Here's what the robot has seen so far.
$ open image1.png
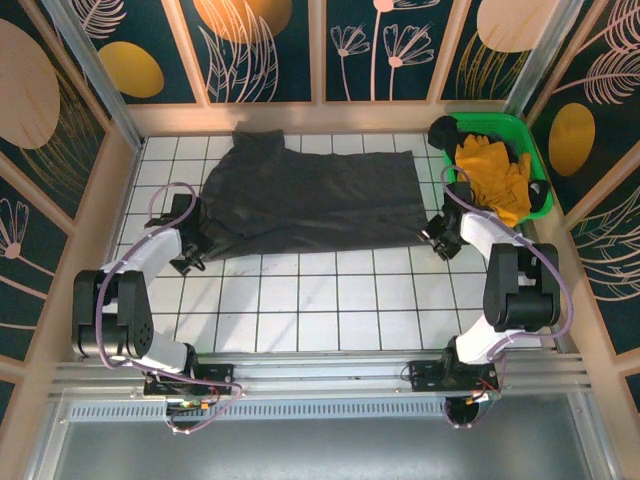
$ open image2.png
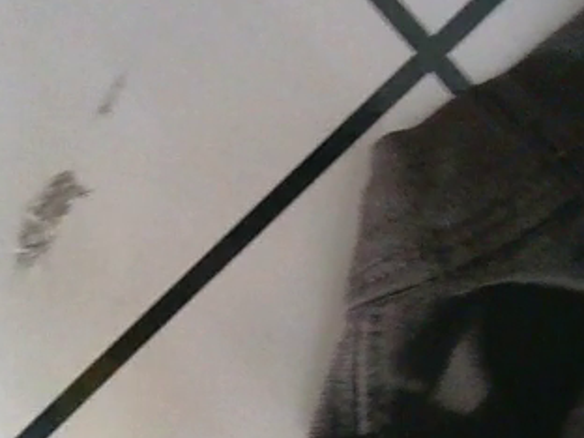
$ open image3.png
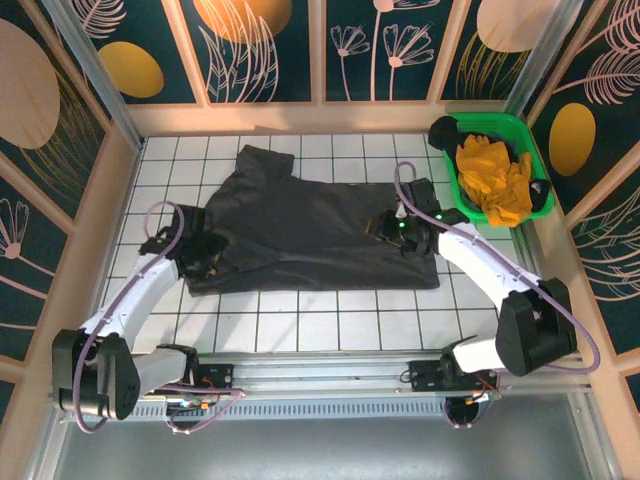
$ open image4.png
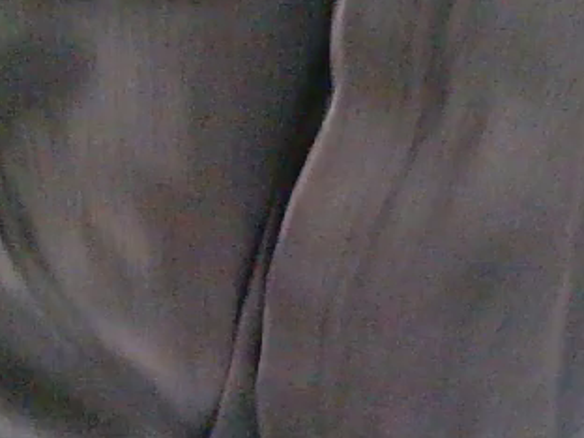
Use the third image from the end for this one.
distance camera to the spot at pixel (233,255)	12 cm
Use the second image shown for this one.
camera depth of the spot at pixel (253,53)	12 cm
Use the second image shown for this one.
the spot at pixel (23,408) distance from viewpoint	12 cm
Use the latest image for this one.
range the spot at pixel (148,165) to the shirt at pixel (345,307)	6 cm
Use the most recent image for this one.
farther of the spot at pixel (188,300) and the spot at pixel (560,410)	The spot at pixel (560,410)
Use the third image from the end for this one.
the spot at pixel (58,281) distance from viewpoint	12 cm
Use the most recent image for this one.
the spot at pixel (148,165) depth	15 cm
